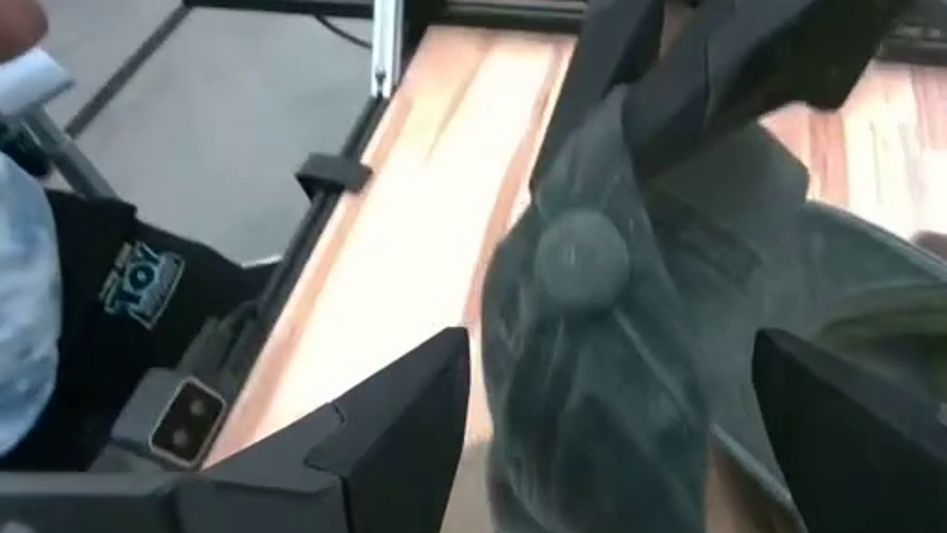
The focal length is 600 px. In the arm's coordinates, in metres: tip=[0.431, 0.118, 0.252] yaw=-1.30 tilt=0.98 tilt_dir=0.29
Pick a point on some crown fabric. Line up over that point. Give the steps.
Crown fabric: pixel (600, 195)
Going straight down, the gripper lands at: (614, 348)
Error right in the picture ≈ -0.001 m
Error up in the picture ≈ 0.021 m
Picture right, in the arm's axes = (cos(yaw), sin(yaw)) = (cos(-1.30), sin(-1.30)) = (0.267, -0.964)
Picture up, in the arm's axes = (-sin(yaw), cos(yaw)) = (0.964, 0.267)
Move = error right × picture right + error up × picture up = -0.001 × (0.267, -0.964) + 0.021 × (0.964, 0.267) = (0.020, 0.007) m
New position = tip + move = (0.431, 0.118) + (0.020, 0.007) = (0.451, 0.125) m
Length of the move = √(0.020² + 0.007²) = 0.021 m
Already lined up (within 0.02 m)? 0.021 ≥ 0.02, so no
